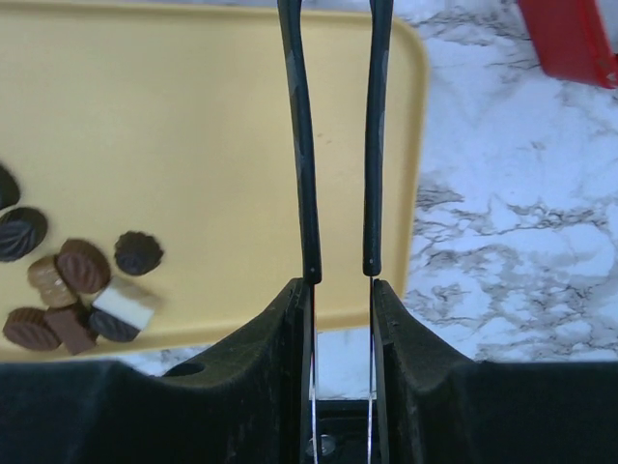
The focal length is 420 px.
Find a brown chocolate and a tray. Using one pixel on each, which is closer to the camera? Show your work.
Brown chocolate: at (83, 266), depth: about 25.7 cm
Tray: at (121, 99), depth: about 23.2 cm
Compare the depths: 23.2 < 25.7
Answer: tray
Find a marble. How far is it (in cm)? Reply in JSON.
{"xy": [589, 184], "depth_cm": 33.5}
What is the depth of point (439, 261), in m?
0.34
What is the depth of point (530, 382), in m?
0.03
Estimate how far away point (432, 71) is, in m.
0.27
